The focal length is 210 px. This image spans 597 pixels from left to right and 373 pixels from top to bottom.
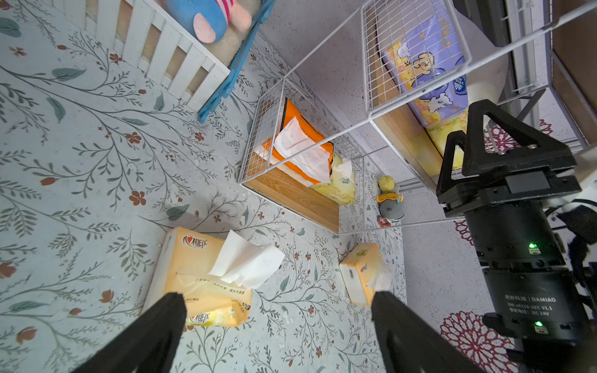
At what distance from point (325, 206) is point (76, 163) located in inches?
16.59

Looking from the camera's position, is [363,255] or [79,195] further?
[363,255]

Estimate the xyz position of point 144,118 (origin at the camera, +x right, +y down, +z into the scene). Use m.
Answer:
(-0.191, -0.085, 0.287)

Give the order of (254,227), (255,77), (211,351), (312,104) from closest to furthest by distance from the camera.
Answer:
(211,351) < (254,227) < (255,77) < (312,104)

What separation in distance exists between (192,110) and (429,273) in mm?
908

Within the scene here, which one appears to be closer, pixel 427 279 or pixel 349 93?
pixel 349 93

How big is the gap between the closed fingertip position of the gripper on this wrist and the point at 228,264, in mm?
171

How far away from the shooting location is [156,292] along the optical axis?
0.227 m

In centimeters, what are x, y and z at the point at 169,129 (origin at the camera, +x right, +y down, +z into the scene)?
(-16.7, -7.6, 30.7)

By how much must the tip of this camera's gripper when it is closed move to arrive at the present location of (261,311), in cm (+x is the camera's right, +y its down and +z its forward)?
(-3.7, 14.5, 24.8)

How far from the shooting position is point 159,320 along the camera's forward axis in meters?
0.075

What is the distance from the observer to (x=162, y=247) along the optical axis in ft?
0.859

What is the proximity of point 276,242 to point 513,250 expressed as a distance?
307 mm

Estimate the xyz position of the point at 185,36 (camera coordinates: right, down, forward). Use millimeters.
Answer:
(-115, -163, 245)

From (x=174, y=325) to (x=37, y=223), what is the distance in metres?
0.230

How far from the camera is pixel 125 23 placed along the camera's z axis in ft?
0.809

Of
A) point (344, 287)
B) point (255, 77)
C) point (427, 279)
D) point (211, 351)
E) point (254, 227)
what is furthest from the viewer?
point (427, 279)

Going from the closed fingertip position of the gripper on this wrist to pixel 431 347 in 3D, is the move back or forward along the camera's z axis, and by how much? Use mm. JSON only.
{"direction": "back", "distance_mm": 35}

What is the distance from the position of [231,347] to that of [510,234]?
0.353 m

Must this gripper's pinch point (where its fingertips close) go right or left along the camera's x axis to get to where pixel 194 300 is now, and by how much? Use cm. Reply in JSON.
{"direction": "left", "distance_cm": 9.9}

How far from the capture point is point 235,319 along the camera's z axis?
0.871 ft

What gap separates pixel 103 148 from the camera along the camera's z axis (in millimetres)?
250

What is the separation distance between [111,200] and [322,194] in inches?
14.86

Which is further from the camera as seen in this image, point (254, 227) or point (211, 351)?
point (254, 227)

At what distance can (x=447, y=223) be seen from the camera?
31.05 inches

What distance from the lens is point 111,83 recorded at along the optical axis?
27.0 cm

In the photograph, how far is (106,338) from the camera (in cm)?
21.8
